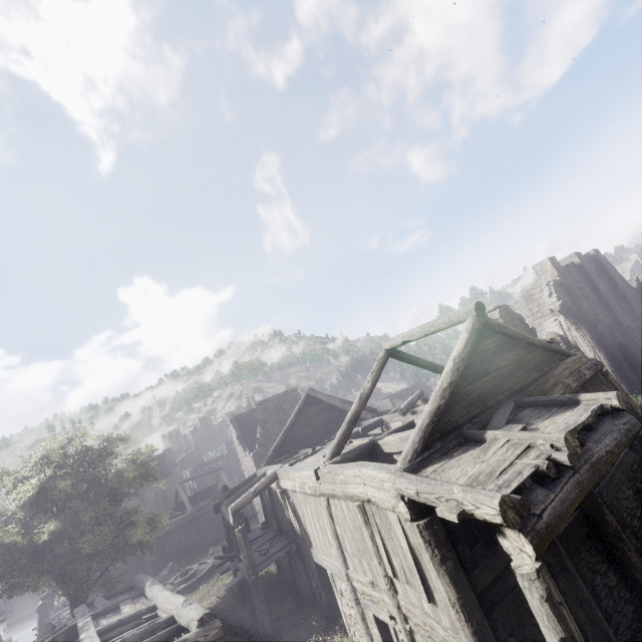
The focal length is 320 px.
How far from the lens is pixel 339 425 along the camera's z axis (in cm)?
2142

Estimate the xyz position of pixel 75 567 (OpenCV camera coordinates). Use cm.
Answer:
(-1163, 1168, 1522)

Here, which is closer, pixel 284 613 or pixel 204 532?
pixel 284 613

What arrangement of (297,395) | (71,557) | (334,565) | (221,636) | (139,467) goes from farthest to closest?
(297,395)
(139,467)
(71,557)
(334,565)
(221,636)

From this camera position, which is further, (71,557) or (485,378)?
(71,557)

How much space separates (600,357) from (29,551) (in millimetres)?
34256

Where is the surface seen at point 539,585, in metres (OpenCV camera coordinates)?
(2.99, 3.62, 4.40)

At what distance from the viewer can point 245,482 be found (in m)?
17.8

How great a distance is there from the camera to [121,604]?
11938mm

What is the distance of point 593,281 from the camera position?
27.1 metres

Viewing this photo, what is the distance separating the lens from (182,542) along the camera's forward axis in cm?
3045

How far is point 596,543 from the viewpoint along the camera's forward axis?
7.62 meters

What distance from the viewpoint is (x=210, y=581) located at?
70.2 feet

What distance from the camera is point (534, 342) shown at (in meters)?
10.1

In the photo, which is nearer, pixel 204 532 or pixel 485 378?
pixel 485 378

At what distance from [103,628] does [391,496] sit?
10.8 meters

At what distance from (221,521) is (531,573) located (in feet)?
117

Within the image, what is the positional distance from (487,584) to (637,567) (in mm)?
4310

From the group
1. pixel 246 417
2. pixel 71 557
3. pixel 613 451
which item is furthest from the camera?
pixel 246 417

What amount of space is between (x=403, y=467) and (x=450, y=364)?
3054 millimetres

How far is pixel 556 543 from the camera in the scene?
22.5ft

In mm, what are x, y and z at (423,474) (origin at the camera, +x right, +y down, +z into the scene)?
(2110, 3159, 6586)

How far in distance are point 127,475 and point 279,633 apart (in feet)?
37.2
